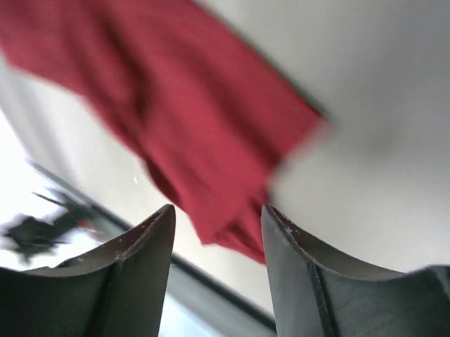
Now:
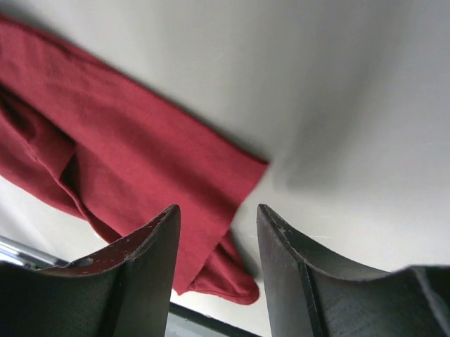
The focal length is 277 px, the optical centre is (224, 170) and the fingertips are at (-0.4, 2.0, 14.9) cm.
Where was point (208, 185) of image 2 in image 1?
[257, 133]
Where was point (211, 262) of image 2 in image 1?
[240, 215]
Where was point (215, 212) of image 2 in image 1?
[257, 161]
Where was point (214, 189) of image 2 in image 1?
[262, 137]
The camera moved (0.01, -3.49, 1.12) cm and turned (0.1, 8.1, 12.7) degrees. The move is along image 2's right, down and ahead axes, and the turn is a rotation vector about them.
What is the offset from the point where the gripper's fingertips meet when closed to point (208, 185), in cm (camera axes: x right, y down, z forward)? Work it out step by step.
In image 1: (257, 133)
Lens distortion: small
With the camera's turn undone = (257, 133) rotated by (-0.1, -8.1, -12.7) degrees = (209, 132)
Disparity in y = 132 - 185 = -53 px
Pixels from centre = 132 - 170 = -38 px
Depth = (focal length * move down - pixels from centre * move ahead) / disparity = (277 * (-3.49) - (-38) * 1.12) / (-53) = (-966.73 - (-42.56)) / (-53) = -924.17 / (-53) = 17.4 cm
Right of the camera = (x - centre x) * depth / focal length = (208 - 224) * 17.4 / 277 = -1.0 cm
Down from the camera = (y - centre y) * depth / focal length = (185 - 170) * 17.4 / 277 = 0.9 cm
Offset = (right, down, depth) - fingertips = (-1.0, 0.9, 17.4) - (-0.4, 2.0, 14.9) = (-0.6, -1.1, 2.5) cm
Would closing now pinch that exact spot? no
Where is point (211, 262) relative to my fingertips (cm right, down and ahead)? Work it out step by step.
In image 1: (240, 215)
Lens distortion: small
With the camera's turn undone = (240, 215) rotated by (-0.1, -8.1, -12.7) degrees = (211, 215)
Disparity in y = 215 - 262 = -47 px
Pixels from centre = 215 - 170 = 45 px
Depth = (focal length * move down - pixels from centre * move ahead) / disparity = (277 * (-3.49) - 45 * 1.12) / (-47) = (-966.73 - 50.4) / (-47) = -1017.13 / (-47) = 21.6 cm
Right of the camera = (x - centre x) * depth / focal length = (211 - 224) * 21.6 / 277 = -1.0 cm
Down from the camera = (y - centre y) * depth / focal length = (262 - 170) * 21.6 / 277 = 7.2 cm
Offset = (right, down, depth) - fingertips = (-1.0, 7.2, 21.6) - (-0.4, 2.0, 14.9) = (-0.6, 5.2, 6.7) cm
Would closing now pinch that exact spot? no
